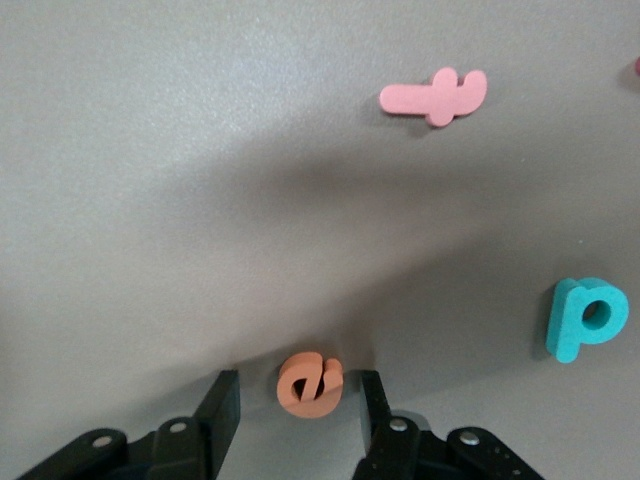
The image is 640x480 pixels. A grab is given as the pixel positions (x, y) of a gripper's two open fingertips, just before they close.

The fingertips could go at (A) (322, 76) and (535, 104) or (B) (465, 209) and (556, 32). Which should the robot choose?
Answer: A

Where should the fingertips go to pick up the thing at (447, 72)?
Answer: [[413, 157], [446, 31]]

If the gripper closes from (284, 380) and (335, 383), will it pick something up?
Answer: No

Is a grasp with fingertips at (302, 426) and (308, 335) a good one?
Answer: Yes

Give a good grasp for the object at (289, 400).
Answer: [[251, 380], [368, 384]]

